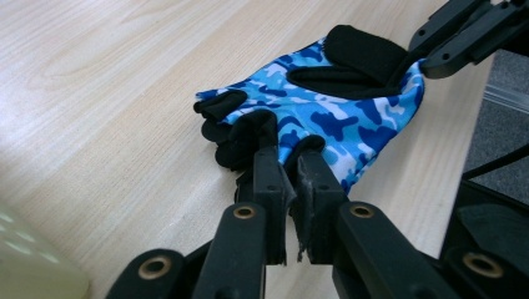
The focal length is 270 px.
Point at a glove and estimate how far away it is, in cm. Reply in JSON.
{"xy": [330, 100], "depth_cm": 13.8}
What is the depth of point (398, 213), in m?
0.136
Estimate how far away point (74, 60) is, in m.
0.193
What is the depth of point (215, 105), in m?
0.125
